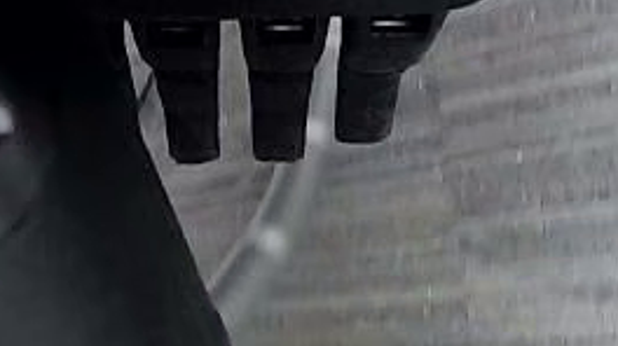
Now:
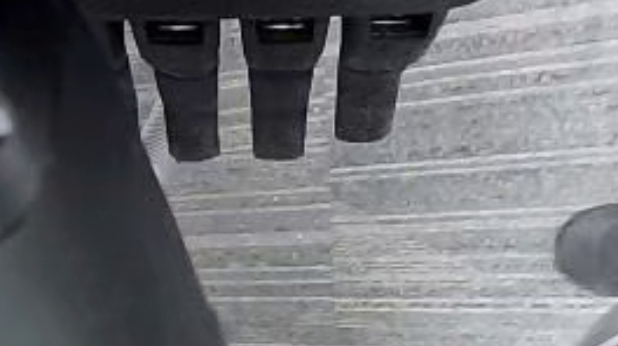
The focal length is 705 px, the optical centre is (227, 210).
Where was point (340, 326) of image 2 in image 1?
out of view
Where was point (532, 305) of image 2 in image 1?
out of view
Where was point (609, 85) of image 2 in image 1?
out of view
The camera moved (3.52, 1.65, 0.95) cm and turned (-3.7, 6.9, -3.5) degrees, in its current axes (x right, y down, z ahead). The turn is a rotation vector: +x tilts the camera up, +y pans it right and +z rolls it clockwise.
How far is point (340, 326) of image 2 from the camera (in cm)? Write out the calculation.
In image 1: out of view, so can't triangulate
Depth by eye ~ 62.7 cm
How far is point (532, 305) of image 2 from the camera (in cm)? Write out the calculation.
In image 1: out of view, so can't triangulate
Depth by eye ~ 56.4 cm
